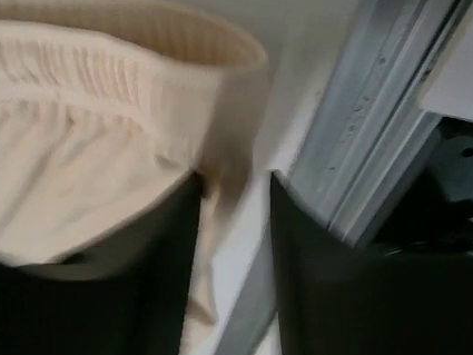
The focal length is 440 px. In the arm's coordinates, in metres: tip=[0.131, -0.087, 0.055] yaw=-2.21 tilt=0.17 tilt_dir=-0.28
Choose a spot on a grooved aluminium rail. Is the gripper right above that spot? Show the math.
Grooved aluminium rail: pixel (385, 78)
Spot straight below the gripper: (237, 145)
Offset right in the picture ≈ 0.060 m
Offset up in the picture ≈ 0.003 m
Picture right, in the arm's axes = (cos(yaw), sin(yaw)) = (cos(-2.21), sin(-2.21)) = (-0.597, -0.803)
Picture up, in the arm's axes = (-sin(yaw), cos(yaw)) = (0.803, -0.597)
Move = offset right × picture right + offset up × picture up = 0.060 × (-0.597, -0.803) + 0.003 × (0.803, -0.597) = (-0.033, -0.050) m
Target = tip + move = (0.131, -0.087) + (-0.033, -0.050) = (0.098, -0.137) m
Length of the move = √((-0.033)² + (-0.050)²) = 0.060 m
Lined up (within 0.02 m)? 0.060 ≥ 0.02, so no
